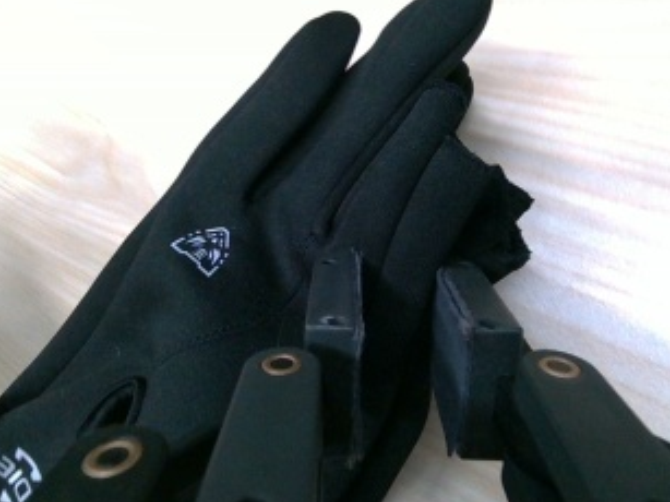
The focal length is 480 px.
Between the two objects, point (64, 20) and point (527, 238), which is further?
point (64, 20)

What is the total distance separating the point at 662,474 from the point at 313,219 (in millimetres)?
76

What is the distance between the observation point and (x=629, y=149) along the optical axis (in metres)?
0.136

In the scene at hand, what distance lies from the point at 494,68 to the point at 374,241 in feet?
0.327

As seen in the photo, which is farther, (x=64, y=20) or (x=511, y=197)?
(x=64, y=20)

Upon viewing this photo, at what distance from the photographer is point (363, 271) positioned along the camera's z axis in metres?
0.096

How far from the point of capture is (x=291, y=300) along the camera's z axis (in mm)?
103

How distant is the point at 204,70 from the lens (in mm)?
208

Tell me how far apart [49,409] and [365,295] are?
2.85 inches

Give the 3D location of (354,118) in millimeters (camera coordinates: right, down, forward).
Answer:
(5, -30, 110)

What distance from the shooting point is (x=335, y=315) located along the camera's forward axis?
7.6 centimetres

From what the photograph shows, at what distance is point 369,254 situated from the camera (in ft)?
0.318

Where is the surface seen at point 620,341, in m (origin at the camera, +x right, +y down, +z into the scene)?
(0.073, 0.023, 0.119)

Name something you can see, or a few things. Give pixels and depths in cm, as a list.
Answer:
- glove (241,243): 11.0 cm

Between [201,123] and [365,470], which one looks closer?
[365,470]

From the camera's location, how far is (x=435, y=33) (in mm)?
105

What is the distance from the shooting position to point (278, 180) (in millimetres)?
118
